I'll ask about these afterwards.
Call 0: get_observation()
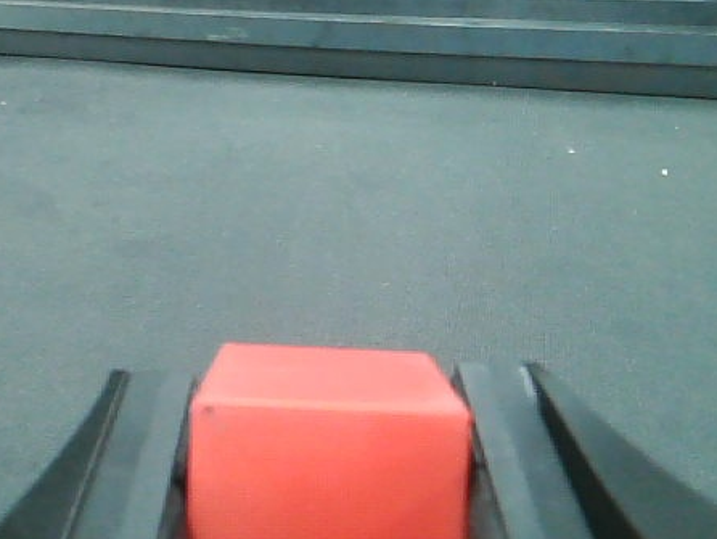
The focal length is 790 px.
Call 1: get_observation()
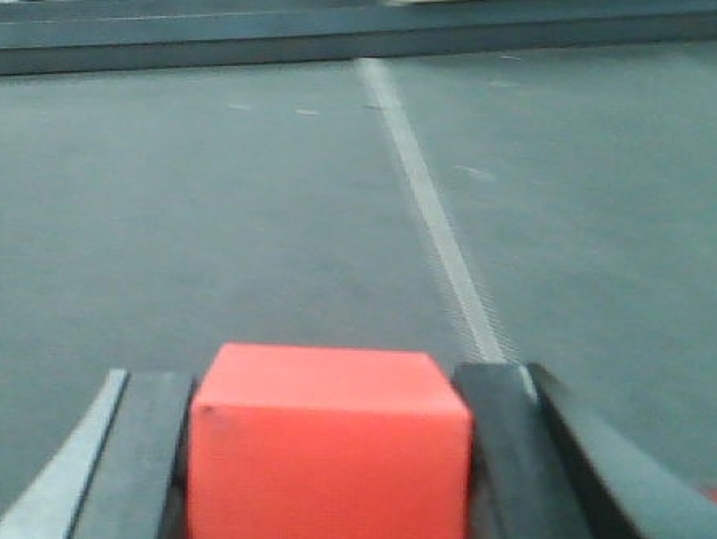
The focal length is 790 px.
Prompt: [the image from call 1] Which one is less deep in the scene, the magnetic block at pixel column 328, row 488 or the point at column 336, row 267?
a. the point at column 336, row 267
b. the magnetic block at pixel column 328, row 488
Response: b

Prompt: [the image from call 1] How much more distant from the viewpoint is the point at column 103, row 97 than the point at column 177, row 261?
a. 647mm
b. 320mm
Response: b

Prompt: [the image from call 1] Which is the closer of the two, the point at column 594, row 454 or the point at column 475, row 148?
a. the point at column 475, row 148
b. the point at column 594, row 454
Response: b

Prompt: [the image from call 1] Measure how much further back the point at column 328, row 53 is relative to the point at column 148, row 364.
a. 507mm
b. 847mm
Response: a

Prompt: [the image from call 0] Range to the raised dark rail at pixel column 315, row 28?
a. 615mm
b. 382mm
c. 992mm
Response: c

